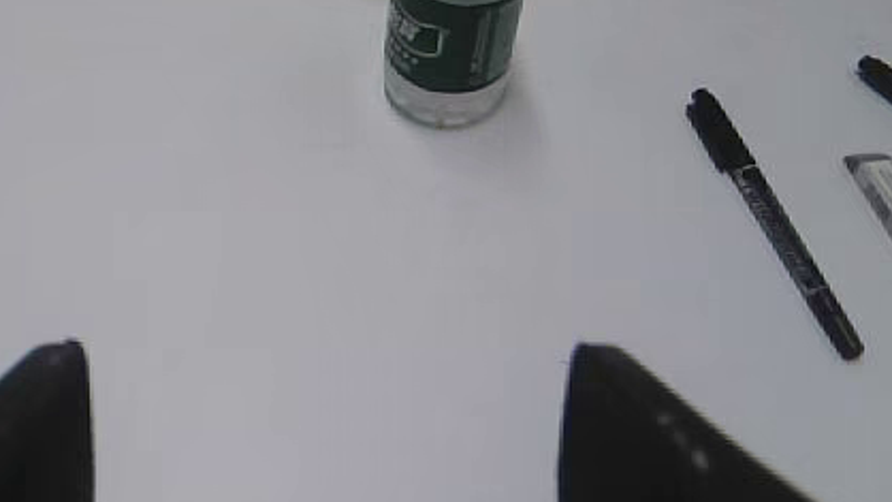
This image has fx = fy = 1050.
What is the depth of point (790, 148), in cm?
47.4
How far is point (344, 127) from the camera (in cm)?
48.4
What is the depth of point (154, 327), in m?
0.410
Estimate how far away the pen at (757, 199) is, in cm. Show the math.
True size ~ 13.5 cm
Edges: (694, 97), (854, 357)
Size in the image = sqrt((854 - 694)**2 + (357 - 97)**2) = 305 px
Depth = focal length * true size / size in the image = 1050 * 13.5 / 305 = 46.5 cm
